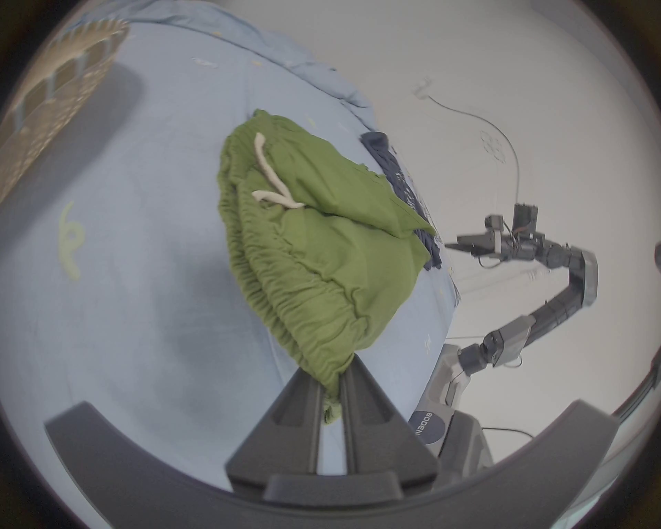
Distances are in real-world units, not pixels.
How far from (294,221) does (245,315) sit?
0.09m

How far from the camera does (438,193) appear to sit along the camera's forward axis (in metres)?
0.89

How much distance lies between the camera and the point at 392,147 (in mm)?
1042

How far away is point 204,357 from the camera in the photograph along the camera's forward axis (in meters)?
0.09

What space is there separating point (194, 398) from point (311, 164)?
238 mm

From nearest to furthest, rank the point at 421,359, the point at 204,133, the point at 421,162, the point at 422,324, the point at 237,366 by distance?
the point at 237,366, the point at 204,133, the point at 421,359, the point at 422,324, the point at 421,162

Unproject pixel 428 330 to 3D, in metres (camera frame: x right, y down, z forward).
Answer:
(0.233, 0.156, 0.377)

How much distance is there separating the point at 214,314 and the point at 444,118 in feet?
4.59

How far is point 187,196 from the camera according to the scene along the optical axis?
110 millimetres

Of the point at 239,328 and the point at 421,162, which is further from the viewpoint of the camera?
the point at 421,162

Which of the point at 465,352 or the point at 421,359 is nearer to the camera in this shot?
the point at 421,359

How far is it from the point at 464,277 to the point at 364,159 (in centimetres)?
80.9

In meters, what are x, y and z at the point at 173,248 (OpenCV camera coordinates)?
(-0.106, -0.011, 0.096)

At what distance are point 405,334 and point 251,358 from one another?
258 millimetres

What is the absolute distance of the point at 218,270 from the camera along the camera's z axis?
0.377 feet

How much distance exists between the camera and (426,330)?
1.189 ft

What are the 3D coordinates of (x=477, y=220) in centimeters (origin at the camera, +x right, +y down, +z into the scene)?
(77.5, -23.5, 76.3)

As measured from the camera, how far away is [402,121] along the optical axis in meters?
0.98

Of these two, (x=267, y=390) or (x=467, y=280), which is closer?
(x=267, y=390)

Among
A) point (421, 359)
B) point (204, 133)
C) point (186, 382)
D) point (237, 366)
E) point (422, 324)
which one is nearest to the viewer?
point (186, 382)

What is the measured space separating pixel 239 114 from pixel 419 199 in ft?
3.33

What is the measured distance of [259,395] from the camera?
10.2 cm

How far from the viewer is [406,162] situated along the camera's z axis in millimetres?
1006
